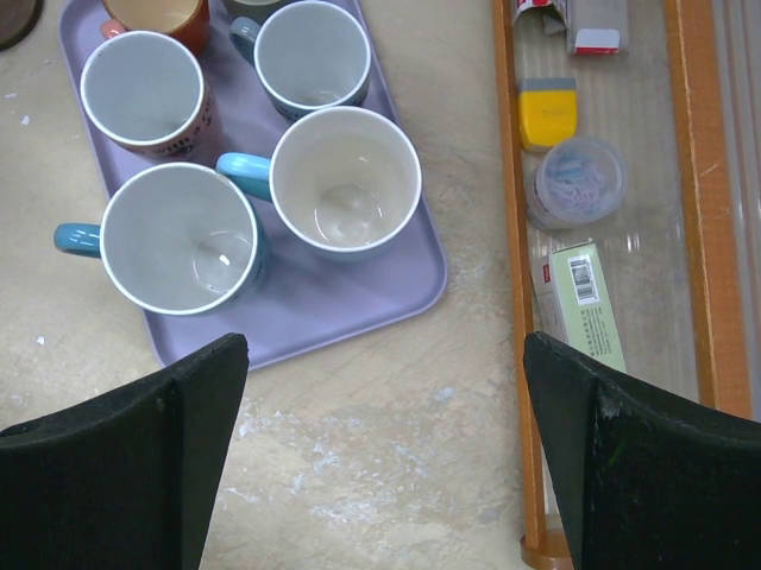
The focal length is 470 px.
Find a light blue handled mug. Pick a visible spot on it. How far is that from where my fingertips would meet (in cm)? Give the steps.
Where the fingertips would meet: pixel (384, 340), depth: about 15.0 cm
Light blue handled mug: pixel (310, 56), depth: about 30.8 cm
Forward = object depth - fingertip depth = 30.8 - 15.0 = 15.8 cm
Right of the fingertips: about -5.0 cm
Down from the fingertips: about -17.2 cm
Total distance = sqrt(forward^2 + right^2 + down^2) = sqrt(15.8^2 + (-5.0)^2 + (-17.2)^2) = 23.9 cm
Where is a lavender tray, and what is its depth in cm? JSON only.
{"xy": [313, 303], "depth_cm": 34.9}
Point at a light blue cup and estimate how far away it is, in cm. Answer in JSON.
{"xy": [341, 178], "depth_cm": 33.0}
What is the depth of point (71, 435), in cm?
7.1
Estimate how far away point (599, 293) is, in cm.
30.9
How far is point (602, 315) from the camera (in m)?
0.31
